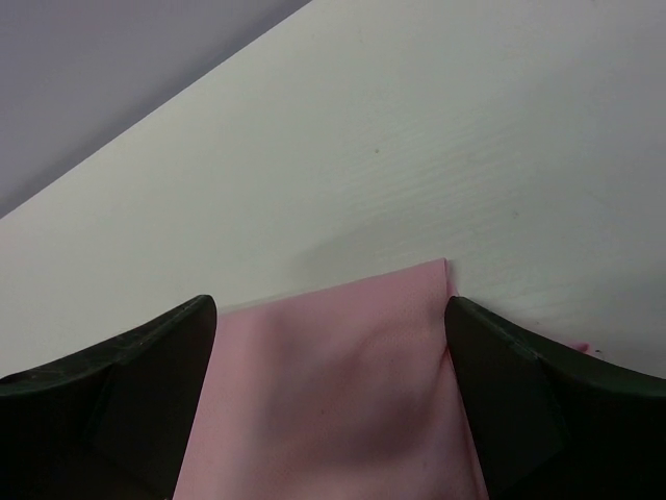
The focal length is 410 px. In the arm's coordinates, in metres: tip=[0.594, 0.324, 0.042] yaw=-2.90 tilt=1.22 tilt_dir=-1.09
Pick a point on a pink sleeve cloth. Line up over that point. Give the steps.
Pink sleeve cloth: at (331, 401)
Spot straight below the gripper: (348, 306)
Offset right in the image ~ -0.007 m
Offset up in the image ~ -0.036 m
Image right, in the arm's axes = (cos(yaw), sin(yaw)) = (cos(-2.90), sin(-2.90)) = (-0.971, -0.239)
Image up, in the arm's axes = (-sin(yaw), cos(yaw)) = (0.239, -0.971)
Move = offset right * image right + offset up * image up = -0.007 * (-0.971, -0.239) + (-0.036) * (0.239, -0.971) = (-0.002, 0.037) m
Target = tip + move = (0.594, 0.324) + (-0.002, 0.037) = (0.592, 0.361) m
Distance to move = sqrt((-0.002)**2 + 0.037**2) = 0.037 m
Lined up before moving (within 0.02 m)? 0.037 >= 0.02, so no
